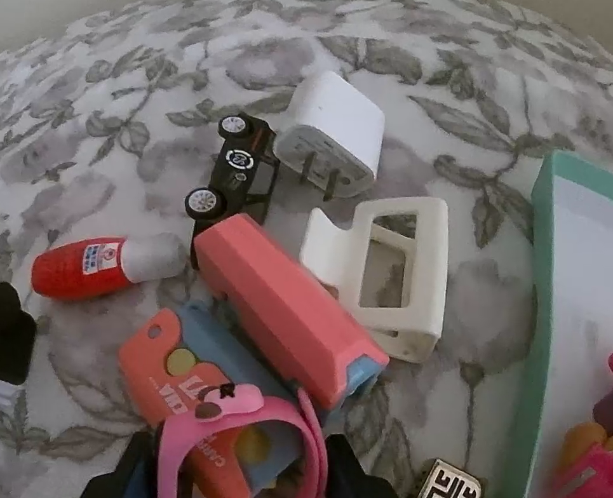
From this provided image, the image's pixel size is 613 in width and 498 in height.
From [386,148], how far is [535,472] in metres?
0.151

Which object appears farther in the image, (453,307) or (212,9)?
(212,9)

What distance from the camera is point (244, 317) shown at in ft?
0.387

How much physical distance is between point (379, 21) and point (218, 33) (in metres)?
0.125

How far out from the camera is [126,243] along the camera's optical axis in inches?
5.90

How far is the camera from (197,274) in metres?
0.157

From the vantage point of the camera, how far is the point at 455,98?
205 millimetres

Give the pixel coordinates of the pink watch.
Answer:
[248, 481]

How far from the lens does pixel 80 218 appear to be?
7.36 inches

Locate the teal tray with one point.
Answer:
(539, 296)

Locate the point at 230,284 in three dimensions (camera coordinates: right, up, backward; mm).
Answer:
(-22, -10, -113)

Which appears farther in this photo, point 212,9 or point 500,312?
point 212,9

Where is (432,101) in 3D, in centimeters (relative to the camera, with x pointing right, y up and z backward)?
(7.3, 8.5, -20.3)

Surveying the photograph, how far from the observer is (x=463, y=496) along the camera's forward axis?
0.092 meters

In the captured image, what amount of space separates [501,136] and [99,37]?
1.293 feet

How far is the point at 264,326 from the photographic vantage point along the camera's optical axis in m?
0.106

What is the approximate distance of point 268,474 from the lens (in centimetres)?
9.7

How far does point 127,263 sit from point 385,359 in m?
0.107

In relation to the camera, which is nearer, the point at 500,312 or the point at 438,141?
the point at 500,312
